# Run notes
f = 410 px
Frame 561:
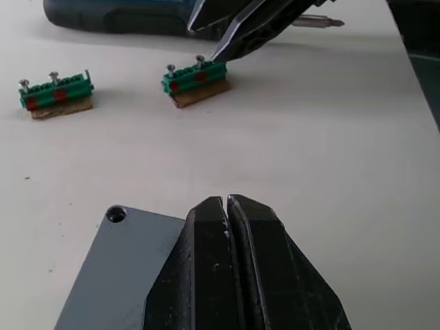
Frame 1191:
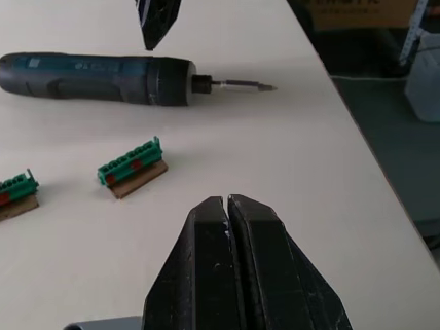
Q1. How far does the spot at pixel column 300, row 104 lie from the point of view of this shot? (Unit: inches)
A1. 12.9

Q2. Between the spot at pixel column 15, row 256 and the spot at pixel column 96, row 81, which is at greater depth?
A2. spot at pixel column 96, row 81

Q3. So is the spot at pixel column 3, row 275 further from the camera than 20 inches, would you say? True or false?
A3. False

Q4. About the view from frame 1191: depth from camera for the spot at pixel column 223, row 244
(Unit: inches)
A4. 2.8

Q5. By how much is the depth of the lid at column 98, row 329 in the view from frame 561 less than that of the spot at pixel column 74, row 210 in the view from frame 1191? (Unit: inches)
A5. 5.5

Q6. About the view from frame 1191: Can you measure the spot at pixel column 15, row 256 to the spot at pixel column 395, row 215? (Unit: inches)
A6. 9.2

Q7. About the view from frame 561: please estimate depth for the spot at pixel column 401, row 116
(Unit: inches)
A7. 10.9

